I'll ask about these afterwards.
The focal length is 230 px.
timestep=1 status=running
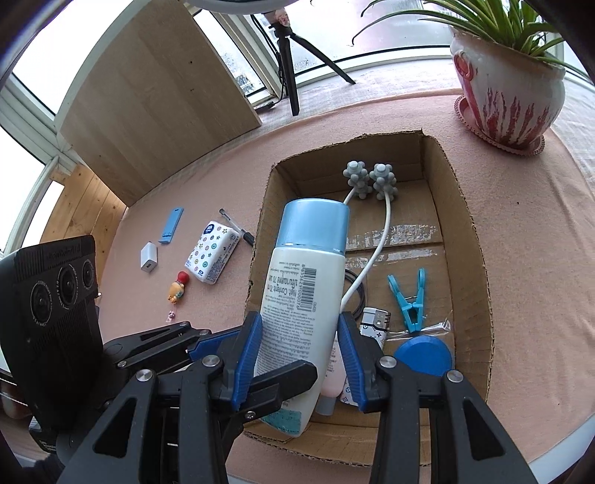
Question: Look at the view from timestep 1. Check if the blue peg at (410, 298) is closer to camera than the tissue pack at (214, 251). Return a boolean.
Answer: True

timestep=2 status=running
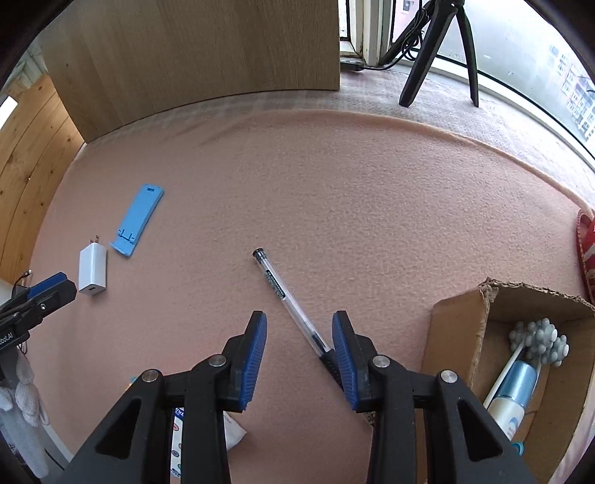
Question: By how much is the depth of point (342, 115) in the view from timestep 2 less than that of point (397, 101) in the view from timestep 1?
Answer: 91 mm

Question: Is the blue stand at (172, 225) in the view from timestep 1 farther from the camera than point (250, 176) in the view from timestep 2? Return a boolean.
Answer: True

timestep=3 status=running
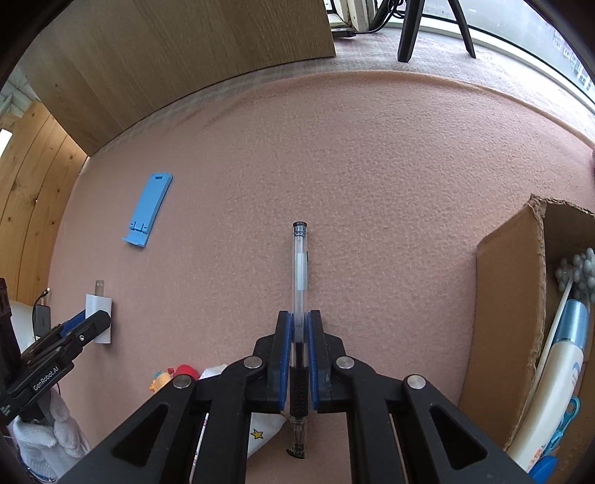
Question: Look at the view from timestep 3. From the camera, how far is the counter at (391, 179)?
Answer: ~137 mm

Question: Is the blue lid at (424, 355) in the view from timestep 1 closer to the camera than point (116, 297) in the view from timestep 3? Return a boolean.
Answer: True

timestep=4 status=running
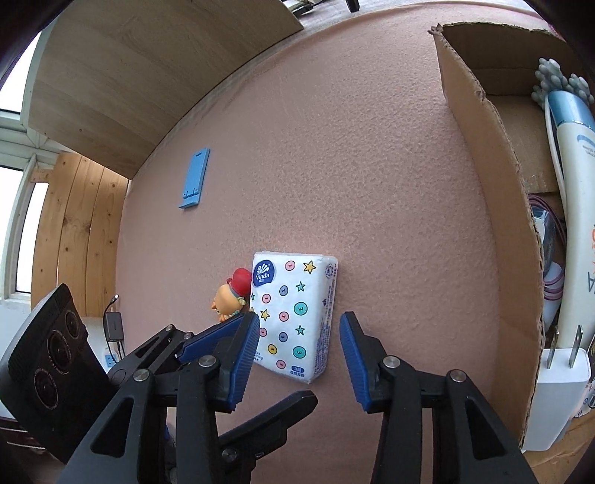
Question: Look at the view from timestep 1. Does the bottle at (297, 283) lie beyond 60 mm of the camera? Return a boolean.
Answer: True

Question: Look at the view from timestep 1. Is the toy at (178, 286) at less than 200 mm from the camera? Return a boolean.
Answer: False

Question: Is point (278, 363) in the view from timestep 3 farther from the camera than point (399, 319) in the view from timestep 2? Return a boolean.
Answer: False

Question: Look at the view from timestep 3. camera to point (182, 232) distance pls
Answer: ~171 mm

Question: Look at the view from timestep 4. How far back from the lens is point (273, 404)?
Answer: ~161 mm

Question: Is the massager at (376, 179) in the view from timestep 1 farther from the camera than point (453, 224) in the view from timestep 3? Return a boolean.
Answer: True

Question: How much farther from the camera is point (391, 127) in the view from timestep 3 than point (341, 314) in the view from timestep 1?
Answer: 30 mm

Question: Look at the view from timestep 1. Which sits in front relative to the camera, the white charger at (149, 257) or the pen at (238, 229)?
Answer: The pen

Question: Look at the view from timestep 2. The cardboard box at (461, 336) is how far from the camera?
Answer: ~87 mm

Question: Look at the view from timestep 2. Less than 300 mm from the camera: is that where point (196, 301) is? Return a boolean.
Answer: True

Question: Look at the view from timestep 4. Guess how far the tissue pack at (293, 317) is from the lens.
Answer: ~129 mm

